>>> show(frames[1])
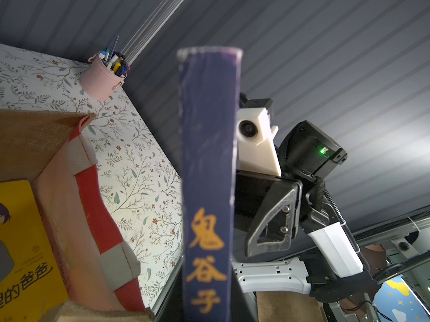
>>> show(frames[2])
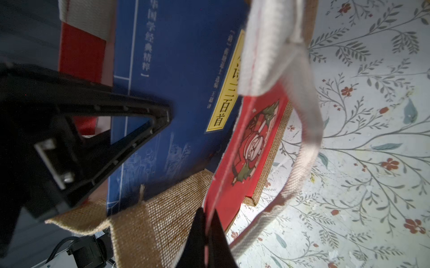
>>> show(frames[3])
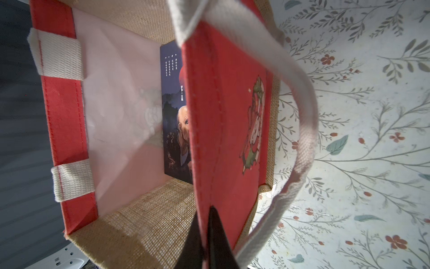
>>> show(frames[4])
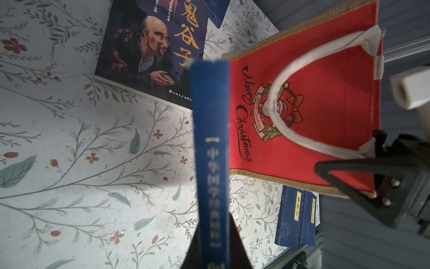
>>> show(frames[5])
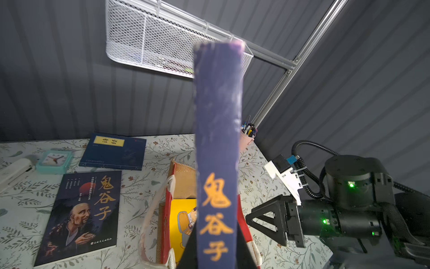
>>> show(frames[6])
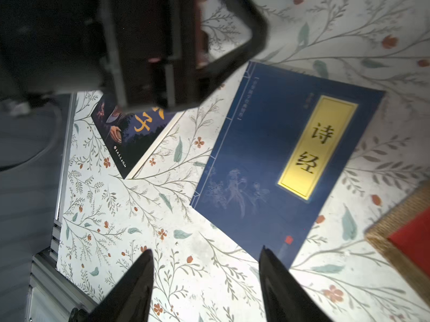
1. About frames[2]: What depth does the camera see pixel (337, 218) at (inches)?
9.1 inches
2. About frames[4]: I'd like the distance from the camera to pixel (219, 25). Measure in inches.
13.3 inches
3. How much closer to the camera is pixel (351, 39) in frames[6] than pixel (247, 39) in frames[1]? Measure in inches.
16.9 inches
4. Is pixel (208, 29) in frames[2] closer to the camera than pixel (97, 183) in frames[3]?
Yep
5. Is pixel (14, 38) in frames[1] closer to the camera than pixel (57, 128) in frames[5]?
Yep
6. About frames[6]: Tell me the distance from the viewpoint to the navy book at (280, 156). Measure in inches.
8.0 inches
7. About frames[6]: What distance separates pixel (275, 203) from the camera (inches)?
8.1 inches
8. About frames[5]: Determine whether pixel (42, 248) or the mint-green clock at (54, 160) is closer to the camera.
Pixel (42, 248)
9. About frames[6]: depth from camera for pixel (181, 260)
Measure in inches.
10.0 inches
